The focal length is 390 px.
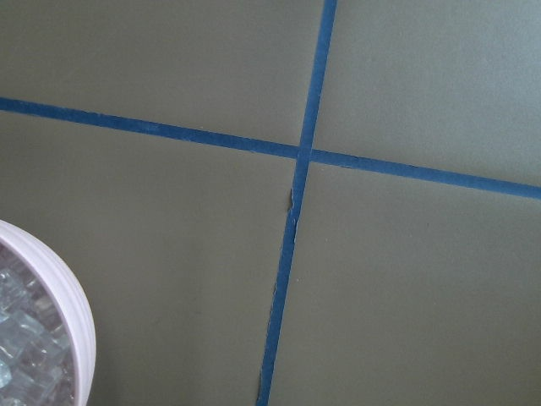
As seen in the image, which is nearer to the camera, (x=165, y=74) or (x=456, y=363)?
(x=165, y=74)

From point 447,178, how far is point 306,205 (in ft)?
0.38

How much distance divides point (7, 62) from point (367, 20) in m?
0.28

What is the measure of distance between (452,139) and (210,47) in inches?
8.12

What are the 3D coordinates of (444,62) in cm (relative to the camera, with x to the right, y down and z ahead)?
(13.8, -11.2, 31.2)

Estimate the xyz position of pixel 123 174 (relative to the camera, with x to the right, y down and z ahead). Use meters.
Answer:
(-0.116, -0.021, 0.307)

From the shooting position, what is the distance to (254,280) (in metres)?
0.32

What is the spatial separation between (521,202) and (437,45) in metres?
0.14

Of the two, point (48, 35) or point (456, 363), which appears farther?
point (456, 363)

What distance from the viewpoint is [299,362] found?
1.049 ft

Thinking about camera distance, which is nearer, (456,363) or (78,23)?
(78,23)

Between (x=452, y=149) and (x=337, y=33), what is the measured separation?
0.13 metres

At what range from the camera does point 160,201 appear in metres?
0.31

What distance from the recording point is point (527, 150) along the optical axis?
0.32 metres

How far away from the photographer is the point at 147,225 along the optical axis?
12.20 inches

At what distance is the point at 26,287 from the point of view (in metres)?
0.25

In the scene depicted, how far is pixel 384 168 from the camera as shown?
1.032 feet

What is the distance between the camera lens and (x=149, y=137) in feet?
1.01

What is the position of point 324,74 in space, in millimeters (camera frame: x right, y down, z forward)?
(42, -101, 309)

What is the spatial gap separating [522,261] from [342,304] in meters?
0.15

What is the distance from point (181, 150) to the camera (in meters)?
0.31
